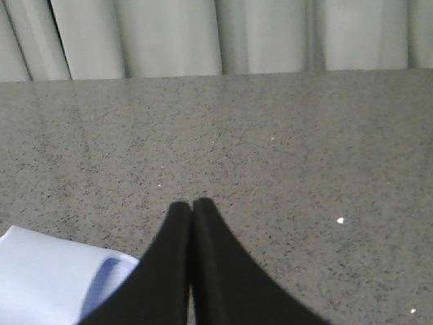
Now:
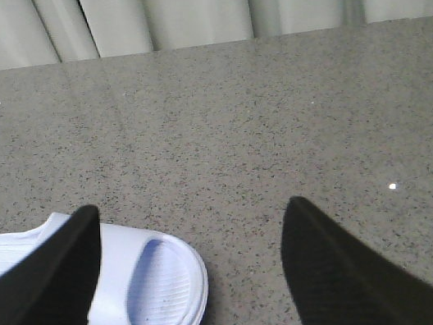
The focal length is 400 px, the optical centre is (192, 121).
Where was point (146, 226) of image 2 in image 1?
[105, 246]
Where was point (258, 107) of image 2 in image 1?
[222, 139]
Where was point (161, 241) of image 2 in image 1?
[118, 260]
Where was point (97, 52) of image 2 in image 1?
[70, 73]
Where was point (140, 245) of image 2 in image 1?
[97, 263]
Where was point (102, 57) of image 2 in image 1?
[74, 79]
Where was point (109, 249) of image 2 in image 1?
[67, 265]
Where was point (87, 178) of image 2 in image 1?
[48, 196]
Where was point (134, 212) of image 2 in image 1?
[93, 231]
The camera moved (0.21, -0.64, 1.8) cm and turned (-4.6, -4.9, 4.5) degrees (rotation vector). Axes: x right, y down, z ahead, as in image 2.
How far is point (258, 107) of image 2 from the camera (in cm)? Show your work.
Match in image 1: (222, 139)
Lens distortion: small
Without the rotation = (222, 139) rotated by (4.6, 4.9, -4.5) degrees = (257, 103)
Parallax in y = 103 - 107 = -4 px, too small to triangulate
Estimated depth ≈ 47.2 cm
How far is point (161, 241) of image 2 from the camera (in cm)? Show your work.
Match in image 1: (118, 260)
Lens distortion: small
Without the rotation = (118, 260) rotated by (4.6, 4.9, -4.5) degrees = (164, 227)
Parallax in y = 227 - 241 = -14 px
Pixels from centre = 227 - 121 = 106 px
Depth = (focal length * move down - pixels from centre * move ahead) / parallax = (400 * (-0.64) - 106 * 1.8) / (-14) = (-256 - 190.8) / (-14) = -446.8 / (-14) = 31.9 cm
